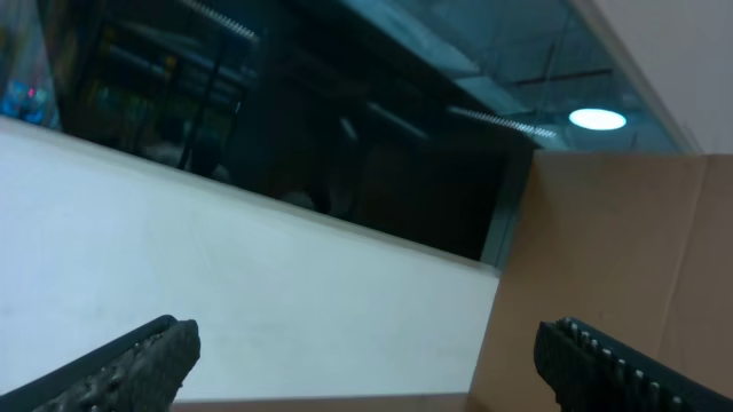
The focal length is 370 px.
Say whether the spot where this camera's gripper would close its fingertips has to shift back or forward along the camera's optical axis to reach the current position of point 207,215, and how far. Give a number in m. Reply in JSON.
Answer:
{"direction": "forward", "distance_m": 0.526}

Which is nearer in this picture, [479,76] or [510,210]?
[479,76]

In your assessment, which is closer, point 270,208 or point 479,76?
point 270,208

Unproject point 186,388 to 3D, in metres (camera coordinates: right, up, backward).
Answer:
(-0.312, -0.312, -0.631)

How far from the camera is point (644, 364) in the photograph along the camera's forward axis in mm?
68

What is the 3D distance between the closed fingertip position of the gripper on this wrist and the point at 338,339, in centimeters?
75.9

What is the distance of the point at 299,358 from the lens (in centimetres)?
75.5

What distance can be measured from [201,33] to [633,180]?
100.1 centimetres

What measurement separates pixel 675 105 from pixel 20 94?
5.676ft

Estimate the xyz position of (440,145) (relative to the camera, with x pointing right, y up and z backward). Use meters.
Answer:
(0.195, 0.165, -1.016)

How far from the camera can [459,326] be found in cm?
104.8

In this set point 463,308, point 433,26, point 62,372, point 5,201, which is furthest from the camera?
point 463,308

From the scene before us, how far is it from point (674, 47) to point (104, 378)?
4.870 ft

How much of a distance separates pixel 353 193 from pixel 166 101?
0.417 m

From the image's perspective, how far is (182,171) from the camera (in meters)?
0.646

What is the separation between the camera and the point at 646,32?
42.29 inches

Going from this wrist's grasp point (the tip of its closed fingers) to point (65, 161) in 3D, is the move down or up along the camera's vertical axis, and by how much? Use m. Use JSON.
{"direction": "up", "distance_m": 0.095}

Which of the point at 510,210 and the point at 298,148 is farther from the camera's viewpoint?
the point at 510,210

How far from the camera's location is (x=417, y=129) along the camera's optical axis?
38.03 inches

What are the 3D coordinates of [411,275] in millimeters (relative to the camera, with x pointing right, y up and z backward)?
(106, -169, -918)

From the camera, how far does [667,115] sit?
132.0 cm

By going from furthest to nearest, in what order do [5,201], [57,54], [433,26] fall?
[433,26]
[57,54]
[5,201]

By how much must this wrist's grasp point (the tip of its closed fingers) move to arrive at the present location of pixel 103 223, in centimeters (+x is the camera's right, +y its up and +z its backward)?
(-38.6, 0.8, -44.2)

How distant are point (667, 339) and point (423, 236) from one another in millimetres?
567

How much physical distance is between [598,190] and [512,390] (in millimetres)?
582

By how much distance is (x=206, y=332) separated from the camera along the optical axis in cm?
64.1

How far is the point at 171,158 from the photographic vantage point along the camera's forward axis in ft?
2.101
